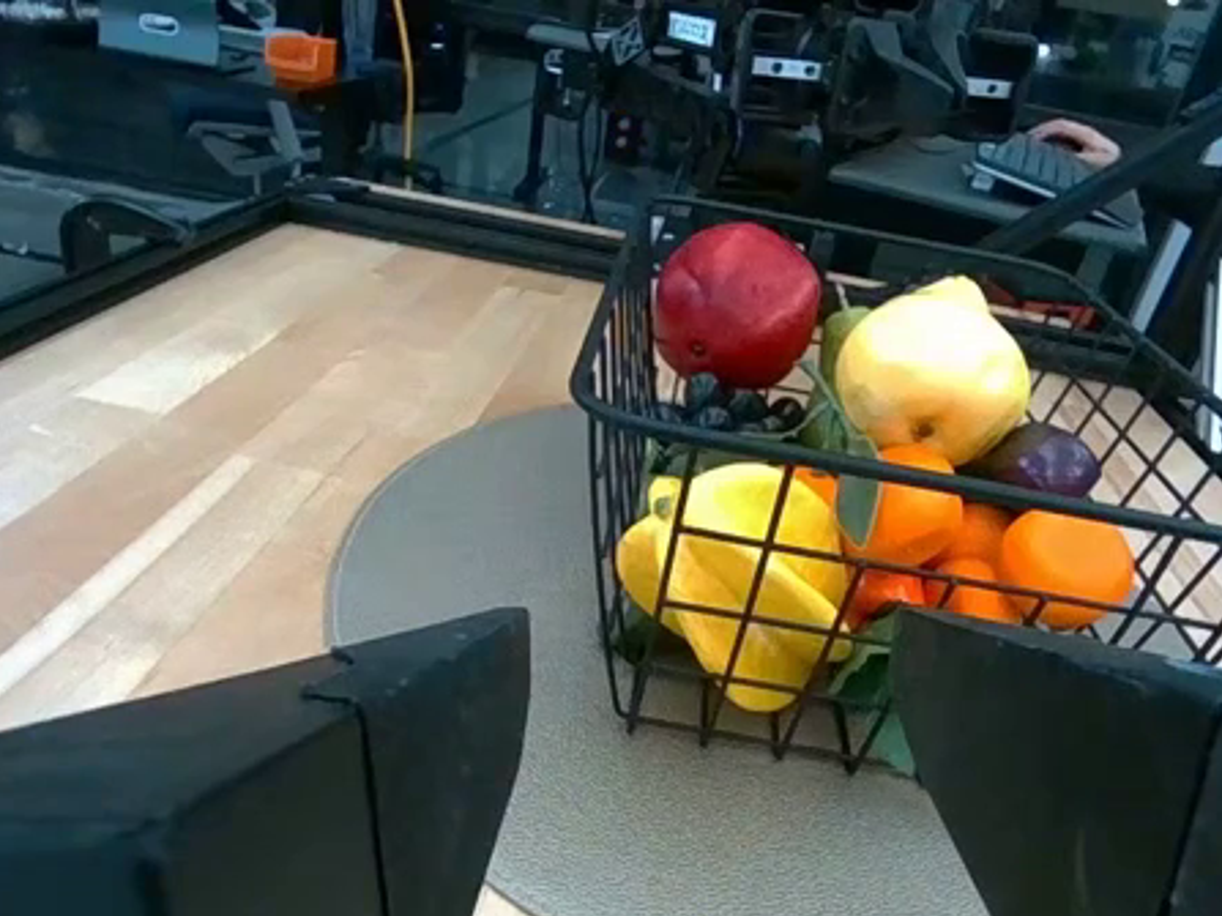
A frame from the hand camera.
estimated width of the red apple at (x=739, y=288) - 8.2cm
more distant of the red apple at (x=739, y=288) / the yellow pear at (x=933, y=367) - The red apple
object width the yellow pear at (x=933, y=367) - 7.0cm
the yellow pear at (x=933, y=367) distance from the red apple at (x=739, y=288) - 12.1cm
